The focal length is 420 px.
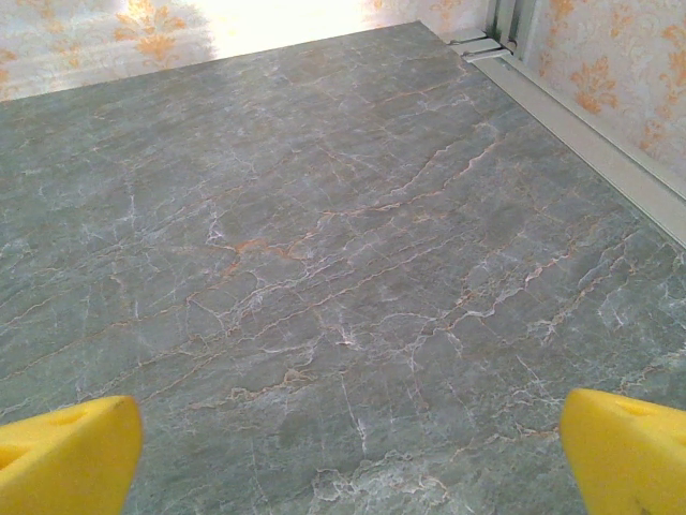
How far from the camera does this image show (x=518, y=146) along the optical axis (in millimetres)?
269

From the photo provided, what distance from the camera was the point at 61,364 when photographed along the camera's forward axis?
0.188 m

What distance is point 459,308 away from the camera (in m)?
0.191

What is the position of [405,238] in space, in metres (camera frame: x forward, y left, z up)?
(0.223, -0.031, 0.008)

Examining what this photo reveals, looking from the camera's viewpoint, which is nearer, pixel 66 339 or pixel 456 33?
pixel 66 339

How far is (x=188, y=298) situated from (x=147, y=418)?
0.060m

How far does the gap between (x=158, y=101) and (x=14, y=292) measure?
0.200 m

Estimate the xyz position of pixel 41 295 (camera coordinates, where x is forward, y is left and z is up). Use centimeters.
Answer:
(21.6, 16.0, -2.2)

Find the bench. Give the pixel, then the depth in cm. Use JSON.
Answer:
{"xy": [323, 215], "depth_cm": 24.0}

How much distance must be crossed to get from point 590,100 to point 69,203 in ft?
1.362

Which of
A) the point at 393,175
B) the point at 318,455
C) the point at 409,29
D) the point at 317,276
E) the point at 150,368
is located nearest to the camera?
the point at 318,455

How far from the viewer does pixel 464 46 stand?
0.416 m

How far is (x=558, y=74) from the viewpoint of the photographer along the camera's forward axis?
39.0 cm

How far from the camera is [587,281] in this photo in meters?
0.195

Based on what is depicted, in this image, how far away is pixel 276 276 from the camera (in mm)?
213

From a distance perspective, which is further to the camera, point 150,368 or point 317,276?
point 317,276

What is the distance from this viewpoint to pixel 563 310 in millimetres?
186

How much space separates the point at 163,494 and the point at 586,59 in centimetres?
42.4
